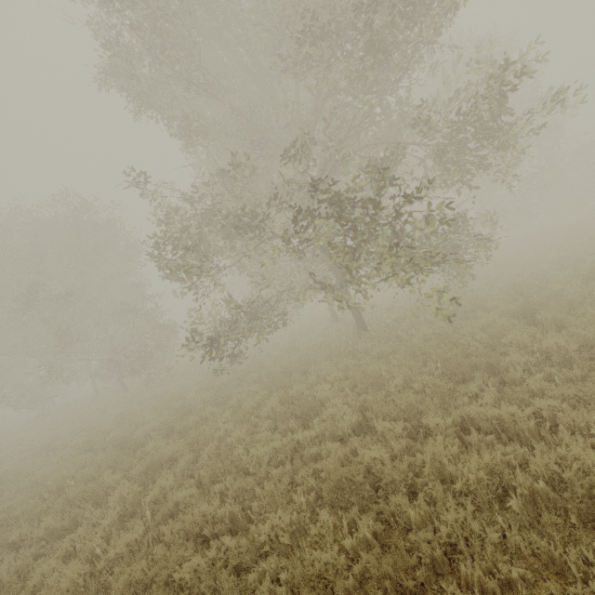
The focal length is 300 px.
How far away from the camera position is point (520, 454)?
417 cm

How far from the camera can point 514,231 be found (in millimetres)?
34656

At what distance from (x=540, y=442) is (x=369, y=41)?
9297 mm

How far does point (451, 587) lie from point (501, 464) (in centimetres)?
156

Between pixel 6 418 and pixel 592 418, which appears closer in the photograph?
pixel 592 418

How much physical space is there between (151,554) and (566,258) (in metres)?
15.7

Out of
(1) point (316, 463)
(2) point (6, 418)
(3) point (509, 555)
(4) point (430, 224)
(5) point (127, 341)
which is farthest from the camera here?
(2) point (6, 418)

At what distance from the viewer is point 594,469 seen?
3.15 metres

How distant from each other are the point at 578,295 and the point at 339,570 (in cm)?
950

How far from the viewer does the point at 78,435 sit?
13688mm

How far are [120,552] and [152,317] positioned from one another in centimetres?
1879

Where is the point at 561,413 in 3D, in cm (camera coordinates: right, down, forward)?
(392, 172, 441)

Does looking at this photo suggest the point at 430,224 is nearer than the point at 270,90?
Yes

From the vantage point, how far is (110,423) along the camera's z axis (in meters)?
14.4

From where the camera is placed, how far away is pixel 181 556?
402cm

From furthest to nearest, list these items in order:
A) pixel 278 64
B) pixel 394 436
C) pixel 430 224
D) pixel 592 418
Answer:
pixel 278 64
pixel 430 224
pixel 394 436
pixel 592 418

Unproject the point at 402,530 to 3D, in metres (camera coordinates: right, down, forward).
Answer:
(1.33, 2.97, 3.79)

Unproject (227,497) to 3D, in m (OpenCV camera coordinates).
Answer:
(-1.24, 3.54, 5.26)

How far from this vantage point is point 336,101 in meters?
11.9

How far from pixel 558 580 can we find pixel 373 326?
10553 millimetres

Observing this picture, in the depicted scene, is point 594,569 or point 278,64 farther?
point 278,64

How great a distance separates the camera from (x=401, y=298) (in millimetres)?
18656

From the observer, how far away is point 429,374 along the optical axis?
7355 mm
